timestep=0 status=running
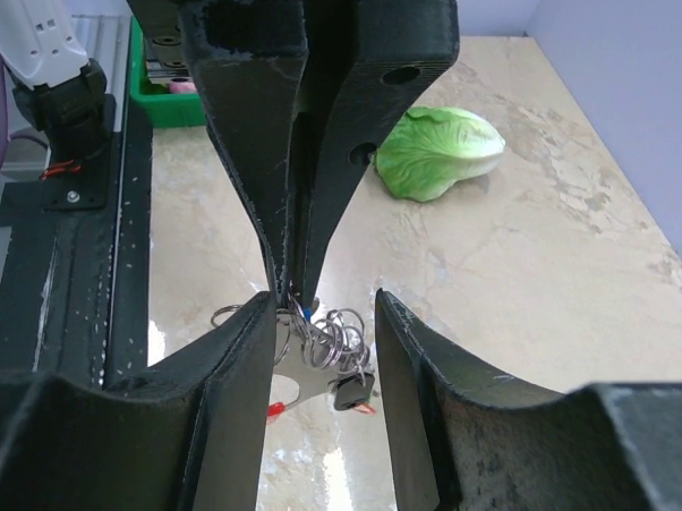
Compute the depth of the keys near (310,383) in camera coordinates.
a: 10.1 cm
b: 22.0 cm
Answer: b
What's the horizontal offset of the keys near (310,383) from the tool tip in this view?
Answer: 0.7 cm left
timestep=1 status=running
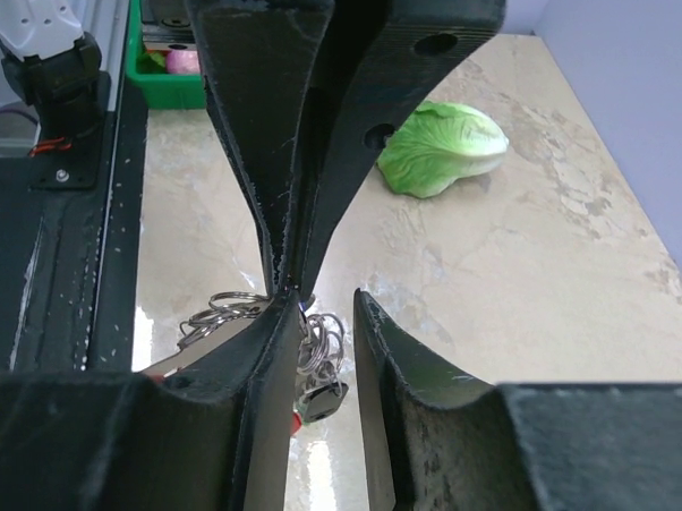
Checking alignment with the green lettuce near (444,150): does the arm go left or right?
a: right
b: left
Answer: a
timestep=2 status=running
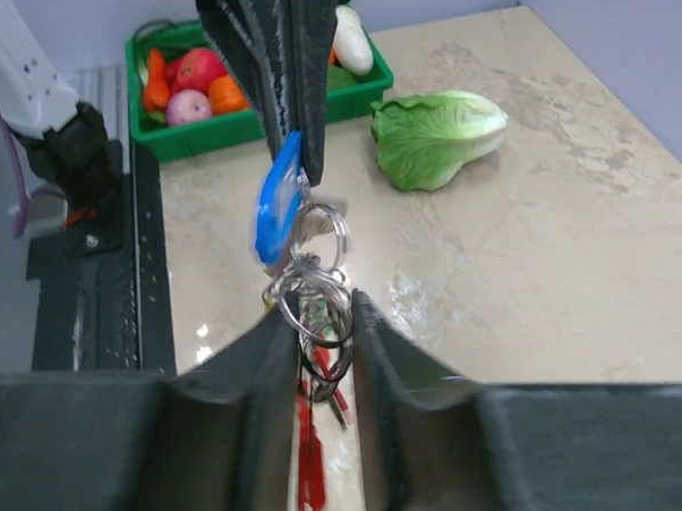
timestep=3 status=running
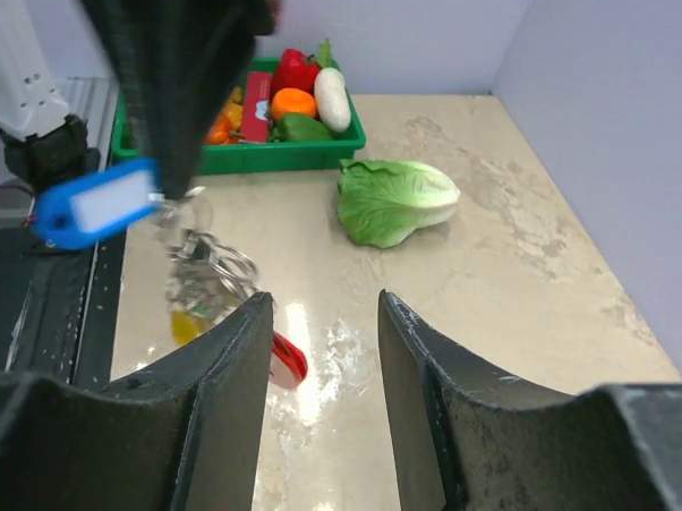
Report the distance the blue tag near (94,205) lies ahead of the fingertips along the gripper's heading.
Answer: 2.4 cm
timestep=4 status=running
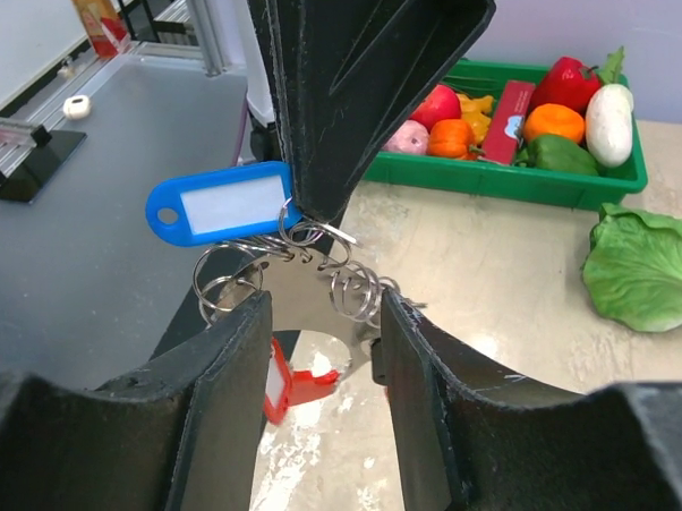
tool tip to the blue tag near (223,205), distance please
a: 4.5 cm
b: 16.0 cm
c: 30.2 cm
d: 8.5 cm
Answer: a
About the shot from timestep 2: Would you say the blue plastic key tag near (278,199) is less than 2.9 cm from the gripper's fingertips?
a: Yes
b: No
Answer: b
